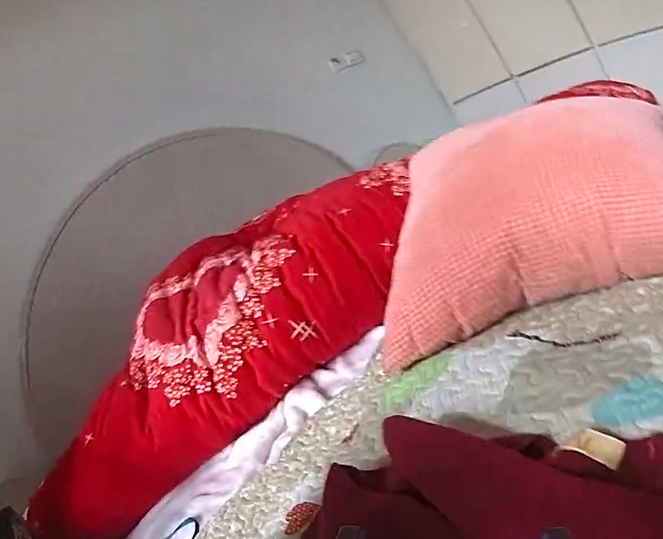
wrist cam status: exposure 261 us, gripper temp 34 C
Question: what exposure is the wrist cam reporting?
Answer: The wrist cam is reporting an exposure of 261 us.

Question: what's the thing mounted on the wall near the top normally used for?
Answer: It looks like a wall socket or switch plate, normally used to plug in or switch electrical devices.

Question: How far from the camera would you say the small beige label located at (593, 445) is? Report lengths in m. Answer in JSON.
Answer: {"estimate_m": 0.257}

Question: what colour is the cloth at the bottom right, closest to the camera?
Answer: It's dark red, close to maroon.

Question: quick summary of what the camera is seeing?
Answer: A tilted view of a bed piled with a patterned red quilt, a pink cushion and a dark red garment on a patterned cover, with a wall and rounded headboard behind.

